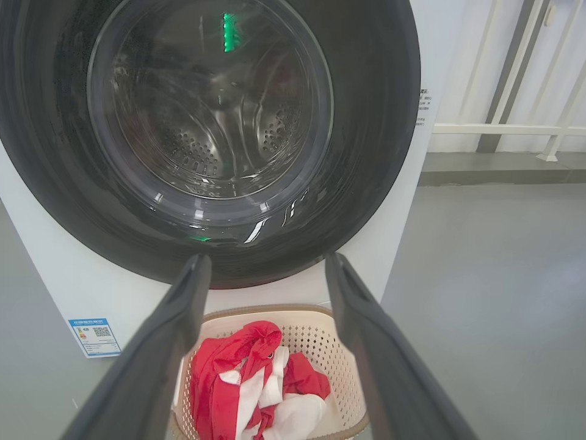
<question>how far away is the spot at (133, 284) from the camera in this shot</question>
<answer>0.480 m</answer>
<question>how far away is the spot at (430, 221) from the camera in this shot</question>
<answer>1.177 m</answer>
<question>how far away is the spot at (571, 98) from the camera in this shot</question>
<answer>1.490 m</answer>
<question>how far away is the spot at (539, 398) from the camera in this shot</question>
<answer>0.586 m</answer>
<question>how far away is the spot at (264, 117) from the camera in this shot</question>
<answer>0.411 m</answer>
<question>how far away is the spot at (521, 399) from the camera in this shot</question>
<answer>0.583 m</answer>
